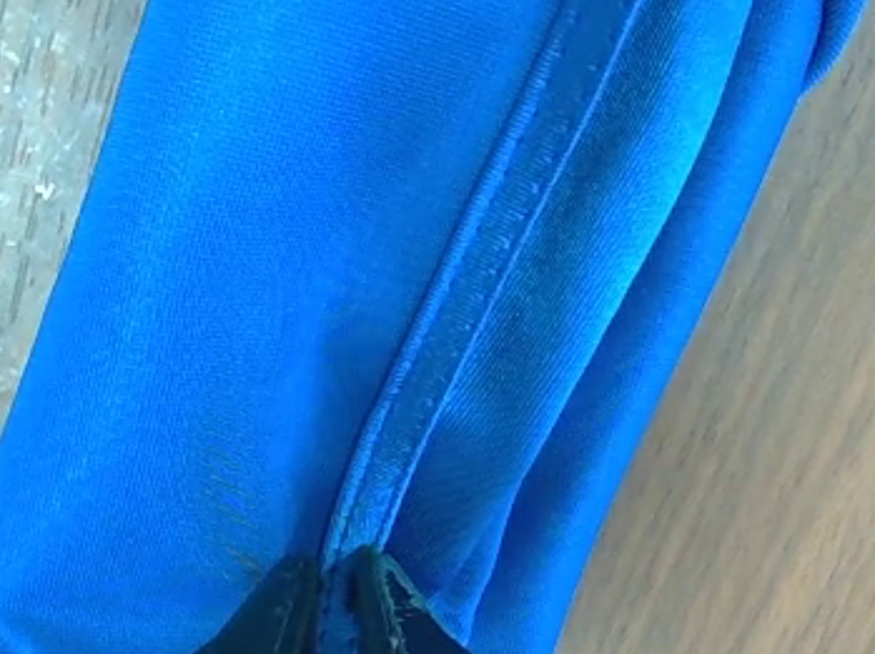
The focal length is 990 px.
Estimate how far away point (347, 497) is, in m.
0.139
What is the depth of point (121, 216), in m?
0.131
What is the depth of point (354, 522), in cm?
14.0
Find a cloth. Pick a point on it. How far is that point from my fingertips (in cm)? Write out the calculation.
Where the fingertips would meet: pixel (331, 578), depth: about 14.9 cm
Cloth: pixel (457, 103), depth: about 12.7 cm
Forward = object depth - fingertip depth = 12.7 - 14.9 = -2.2 cm
Right of the fingertips: about 1.6 cm
Down from the fingertips: about -6.4 cm
Straight-line distance = sqrt(forward^2 + right^2 + down^2) = sqrt((-2.2)^2 + 1.6^2 + (-6.4)^2) = 7.0 cm
